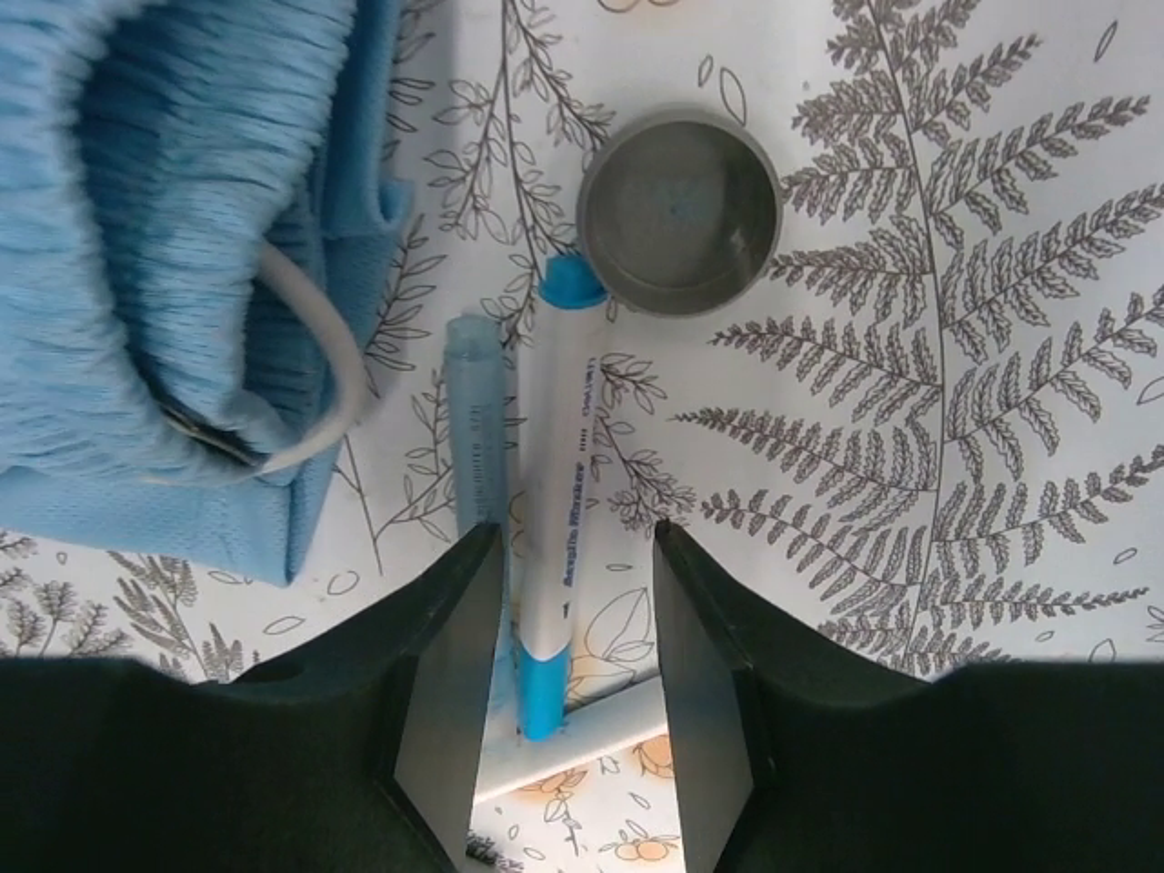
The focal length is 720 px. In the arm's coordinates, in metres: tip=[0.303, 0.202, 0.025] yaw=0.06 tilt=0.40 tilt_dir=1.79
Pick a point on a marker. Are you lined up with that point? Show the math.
Marker: pixel (571, 313)
Going straight down, the gripper lands at: (576, 529)
Error right in the image: about 0.000 m
Error up in the image: about 0.048 m
Image right, in the arm's axes = (cos(yaw), sin(yaw)) = (cos(0.06), sin(0.06)) = (0.998, 0.060)
Image up, in the arm's axes = (-sin(yaw), cos(yaw)) = (-0.060, 0.998)
Move = error right * image right + error up * image up = 0.000 * (0.998, 0.060) + 0.048 * (-0.060, 0.998) = (-0.003, 0.048) m
New position = tip + move = (0.303, 0.202) + (-0.003, 0.048) = (0.300, 0.250) m
Length of the move = sqrt((-0.003)^2 + 0.048^2) = 0.048 m
Lined up (within 0.02 m)? 0.048 >= 0.02, so no
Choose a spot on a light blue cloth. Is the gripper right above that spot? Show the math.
Light blue cloth: pixel (179, 131)
Going straight down, the gripper lands at: (576, 529)
Error right in the image: about -0.046 m
Error up in the image: about 0.080 m
Image right, in the arm's axes = (cos(yaw), sin(yaw)) = (cos(0.06), sin(0.06)) = (0.998, 0.060)
Image up, in the arm's axes = (-sin(yaw), cos(yaw)) = (-0.060, 0.998)
Move = error right * image right + error up * image up = -0.046 * (0.998, 0.060) + 0.080 * (-0.060, 0.998) = (-0.051, 0.077) m
New position = tip + move = (0.303, 0.202) + (-0.051, 0.077) = (0.252, 0.279) m
Length of the move = sqrt((-0.051)^2 + 0.077^2) = 0.092 m
Lined up (within 0.02 m)? 0.092 >= 0.02, so no
